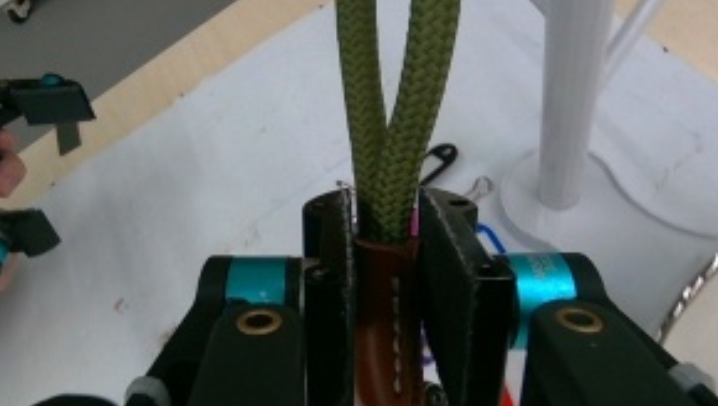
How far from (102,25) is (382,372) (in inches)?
65.48

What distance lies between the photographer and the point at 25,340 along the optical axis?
1.145 feet

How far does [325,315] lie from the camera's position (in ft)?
0.257

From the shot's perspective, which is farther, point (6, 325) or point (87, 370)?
point (6, 325)

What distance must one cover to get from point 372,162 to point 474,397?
1.86 inches

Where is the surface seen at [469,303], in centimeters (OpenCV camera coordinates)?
(1.6, 1.5, 7.9)

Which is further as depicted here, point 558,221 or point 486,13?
point 486,13

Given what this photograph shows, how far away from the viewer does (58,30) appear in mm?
1543

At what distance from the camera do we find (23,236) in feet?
0.767

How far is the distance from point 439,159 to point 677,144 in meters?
0.124

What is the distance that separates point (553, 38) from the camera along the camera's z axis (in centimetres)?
18.4

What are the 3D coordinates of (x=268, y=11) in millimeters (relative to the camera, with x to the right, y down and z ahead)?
(-77, -162, 455)

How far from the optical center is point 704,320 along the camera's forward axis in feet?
0.630

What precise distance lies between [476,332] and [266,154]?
0.301 meters

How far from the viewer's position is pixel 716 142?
0.288 m

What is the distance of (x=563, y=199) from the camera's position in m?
0.270

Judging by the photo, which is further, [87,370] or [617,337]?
[87,370]

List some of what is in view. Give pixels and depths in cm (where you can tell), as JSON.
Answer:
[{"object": "peg", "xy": [637, 28], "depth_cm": 21.3}, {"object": "strap", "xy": [397, 68]}]
